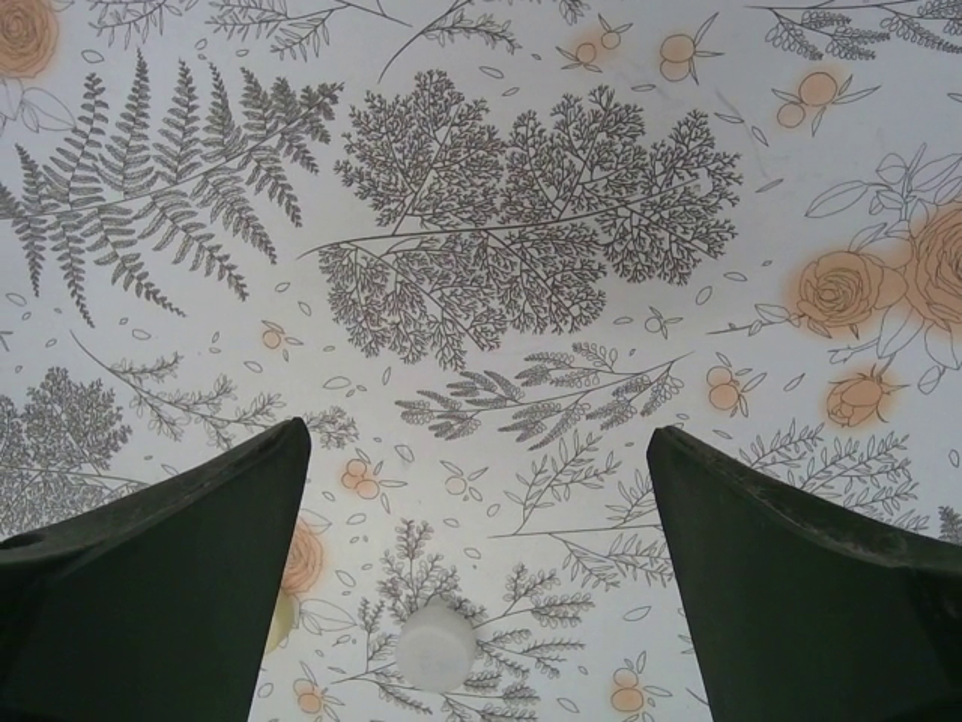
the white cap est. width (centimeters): 3.2
